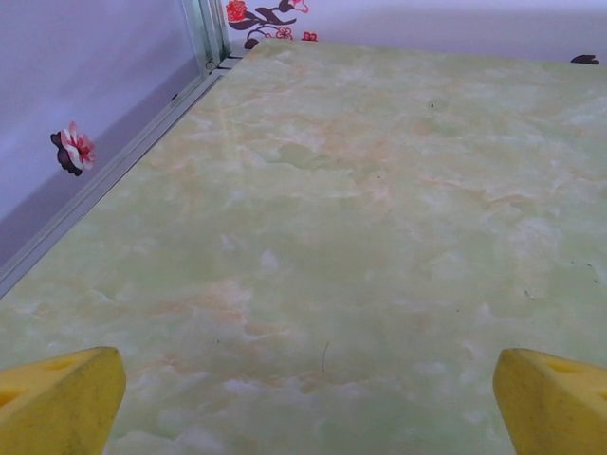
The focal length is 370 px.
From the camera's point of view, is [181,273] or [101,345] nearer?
[101,345]

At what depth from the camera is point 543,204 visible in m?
0.23

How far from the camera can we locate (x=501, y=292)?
19.1cm

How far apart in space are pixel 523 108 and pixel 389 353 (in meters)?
0.25

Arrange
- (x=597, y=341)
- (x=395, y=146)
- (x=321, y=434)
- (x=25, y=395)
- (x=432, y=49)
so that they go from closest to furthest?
1. (x=25, y=395)
2. (x=321, y=434)
3. (x=597, y=341)
4. (x=395, y=146)
5. (x=432, y=49)

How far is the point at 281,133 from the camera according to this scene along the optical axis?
0.987 feet

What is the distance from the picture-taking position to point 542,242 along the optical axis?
212 mm

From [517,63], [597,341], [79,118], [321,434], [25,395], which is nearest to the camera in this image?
[25,395]

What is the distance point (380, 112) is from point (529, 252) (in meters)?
0.17

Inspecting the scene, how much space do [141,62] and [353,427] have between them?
1.252ft

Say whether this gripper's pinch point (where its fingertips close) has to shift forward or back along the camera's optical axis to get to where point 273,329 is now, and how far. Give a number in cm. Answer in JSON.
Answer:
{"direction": "forward", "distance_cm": 8.8}

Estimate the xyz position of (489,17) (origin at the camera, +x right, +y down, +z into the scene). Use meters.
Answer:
(0.186, -0.209, 0.368)

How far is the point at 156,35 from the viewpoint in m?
0.39

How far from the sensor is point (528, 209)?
0.23m

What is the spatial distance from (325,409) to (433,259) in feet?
0.33

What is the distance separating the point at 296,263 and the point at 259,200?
0.193ft

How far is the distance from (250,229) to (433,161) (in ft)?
0.46

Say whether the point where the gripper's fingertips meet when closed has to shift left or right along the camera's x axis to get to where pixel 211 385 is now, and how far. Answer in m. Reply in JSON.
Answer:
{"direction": "left", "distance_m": 0.042}

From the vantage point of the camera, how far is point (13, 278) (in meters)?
0.23

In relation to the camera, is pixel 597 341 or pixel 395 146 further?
pixel 395 146

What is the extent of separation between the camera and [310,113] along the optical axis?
0.32m

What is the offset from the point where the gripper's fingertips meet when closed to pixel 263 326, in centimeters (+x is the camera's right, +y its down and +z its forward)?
(-2.1, 1.9, 8.9)

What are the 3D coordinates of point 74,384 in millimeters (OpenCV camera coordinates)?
(-47, 32, 76)

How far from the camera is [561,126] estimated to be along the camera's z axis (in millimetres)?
290

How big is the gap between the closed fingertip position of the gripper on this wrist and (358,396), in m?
0.08

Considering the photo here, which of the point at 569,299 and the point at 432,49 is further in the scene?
the point at 432,49

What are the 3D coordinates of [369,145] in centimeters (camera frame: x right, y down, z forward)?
(5.0, -6.2, 28.4)
